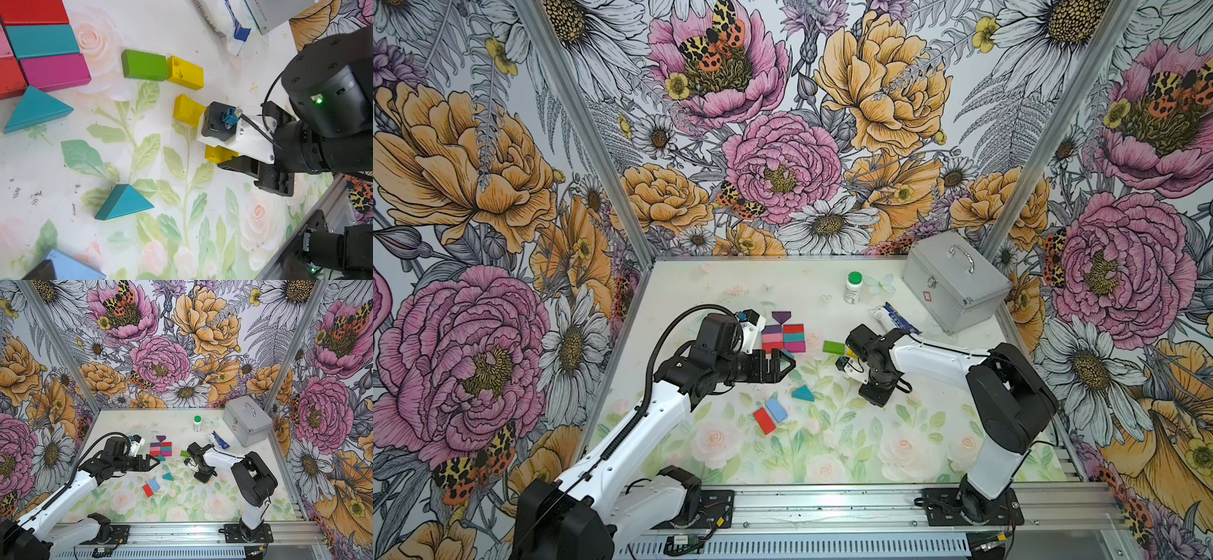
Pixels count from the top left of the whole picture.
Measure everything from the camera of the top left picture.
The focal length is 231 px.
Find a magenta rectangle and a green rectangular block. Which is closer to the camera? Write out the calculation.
Magenta rectangle: pixel (56, 70), depth ≈ 23.0 cm
Green rectangular block: pixel (144, 65), depth ≈ 29.5 cm
Comparison: 23.0 < 29.5
Answer: magenta rectangle
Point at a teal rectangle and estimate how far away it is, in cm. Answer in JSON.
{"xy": [41, 40], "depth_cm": 22.6}
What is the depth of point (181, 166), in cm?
32.1
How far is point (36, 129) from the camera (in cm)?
22.3
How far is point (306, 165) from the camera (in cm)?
25.8
